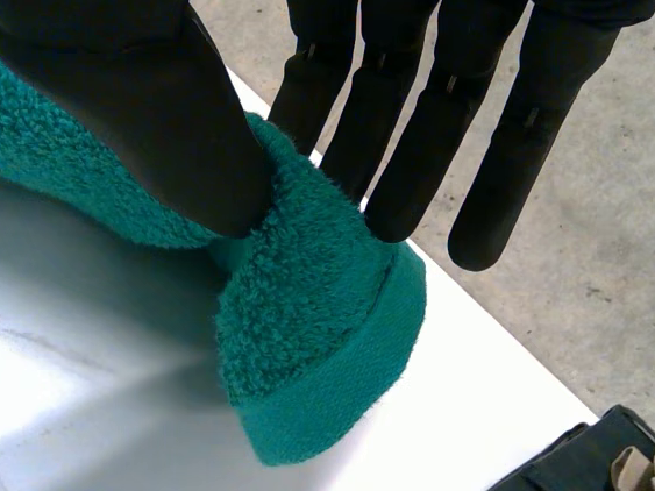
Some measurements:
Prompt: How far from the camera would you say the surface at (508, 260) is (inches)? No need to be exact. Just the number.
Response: 23

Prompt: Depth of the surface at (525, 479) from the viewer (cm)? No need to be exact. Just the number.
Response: 23

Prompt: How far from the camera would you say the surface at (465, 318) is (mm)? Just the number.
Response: 511

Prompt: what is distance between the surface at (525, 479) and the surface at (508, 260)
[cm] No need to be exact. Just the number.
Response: 39

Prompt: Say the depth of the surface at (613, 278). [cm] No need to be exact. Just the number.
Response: 52

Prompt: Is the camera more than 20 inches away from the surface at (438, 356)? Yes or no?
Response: no

